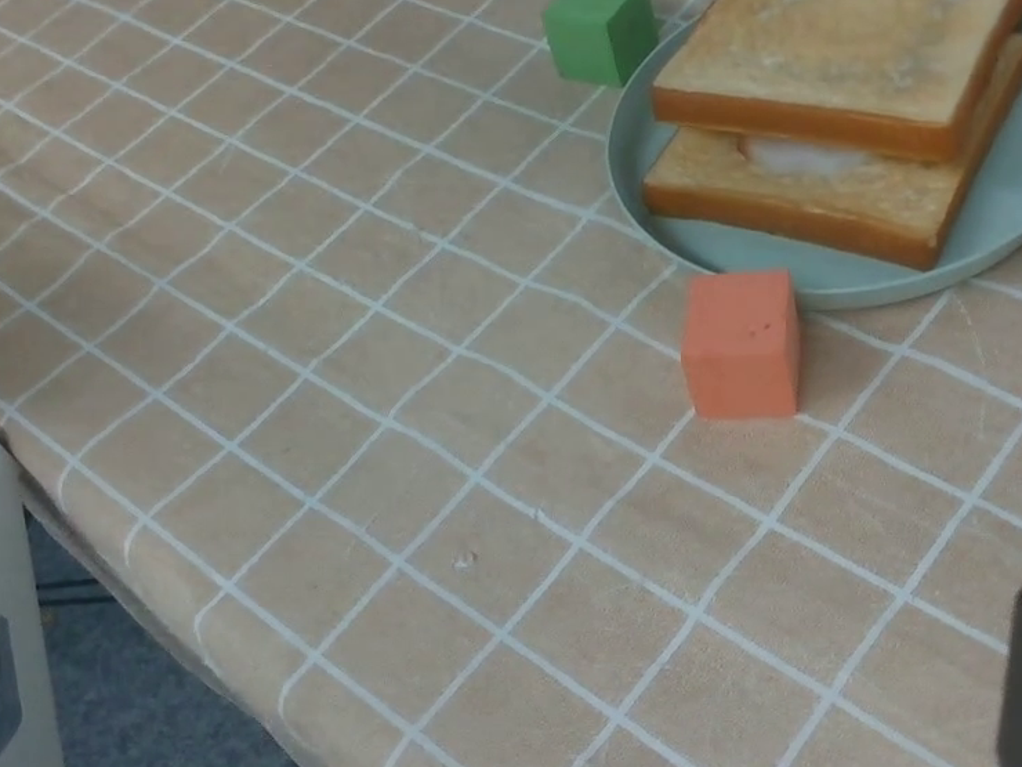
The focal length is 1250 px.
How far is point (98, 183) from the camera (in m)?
0.605
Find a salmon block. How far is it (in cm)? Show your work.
Pixel: (739, 340)
Edge pixels: (737, 274), (744, 418)
Span in the image = √((744 − 737)² + (418 − 274)²) = 144 px
Physical span ≈ 4.9 cm
Distance from the camera = focal length × physical span ÷ span in the image = 1250 × 4.9 ÷ 144 = 42.5 cm
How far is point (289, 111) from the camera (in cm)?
60.9
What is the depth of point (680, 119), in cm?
48.0
